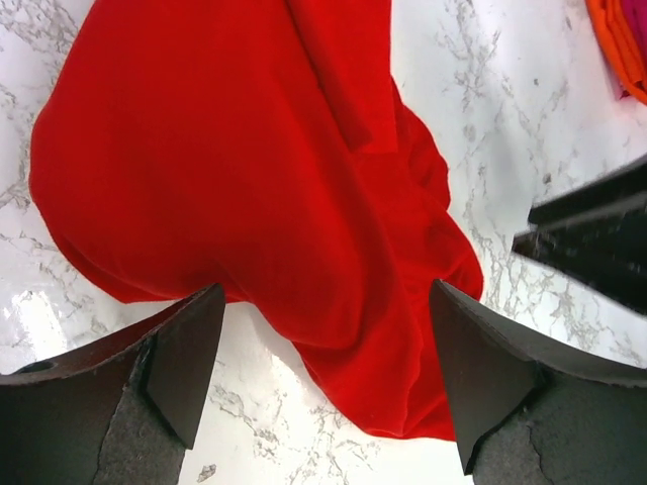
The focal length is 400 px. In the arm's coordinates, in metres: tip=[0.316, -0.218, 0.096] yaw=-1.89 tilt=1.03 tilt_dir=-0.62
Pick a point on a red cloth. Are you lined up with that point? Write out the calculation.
Red cloth: pixel (233, 143)
Where the gripper would land if lowered vertically: (306, 291)
Offset right in the image ≈ -0.032 m
Offset up in the image ≈ 0.058 m
Image right, in the arm's axes = (cos(yaw), sin(yaw)) = (cos(-1.89), sin(-1.89)) = (-0.314, -0.949)
Image up, in the arm's axes = (-sin(yaw), cos(yaw)) = (0.949, -0.314)
Move = offset right × image right + offset up × image up = -0.032 × (-0.314, -0.949) + 0.058 × (0.949, -0.314) = (0.065, 0.012) m
Goal = tip + move = (0.316, -0.218) + (0.065, 0.012) = (0.381, -0.206) m
Distance to move = √(0.065² + 0.012²) = 0.066 m
Lined up (within 0.02 m)? 0.066 ≥ 0.02, so no
